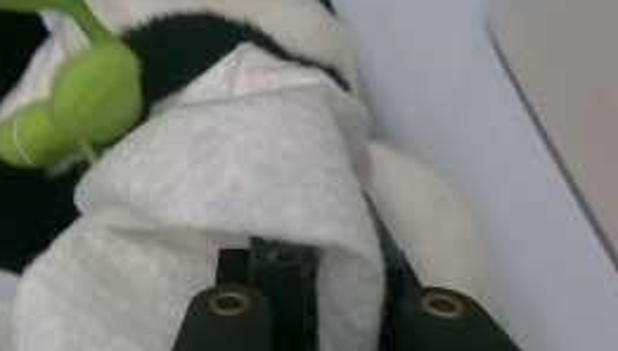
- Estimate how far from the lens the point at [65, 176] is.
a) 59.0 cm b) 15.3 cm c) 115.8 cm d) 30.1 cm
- b
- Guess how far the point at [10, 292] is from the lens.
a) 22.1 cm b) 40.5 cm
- a
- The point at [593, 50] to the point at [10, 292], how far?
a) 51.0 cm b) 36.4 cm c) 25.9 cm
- c
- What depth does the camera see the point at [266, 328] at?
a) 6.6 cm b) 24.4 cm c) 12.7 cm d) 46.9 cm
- a
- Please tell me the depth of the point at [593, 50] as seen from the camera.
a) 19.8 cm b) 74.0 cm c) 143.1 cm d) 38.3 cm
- a
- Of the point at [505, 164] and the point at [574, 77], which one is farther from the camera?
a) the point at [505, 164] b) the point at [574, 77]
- a
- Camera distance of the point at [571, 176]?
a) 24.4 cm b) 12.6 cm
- a
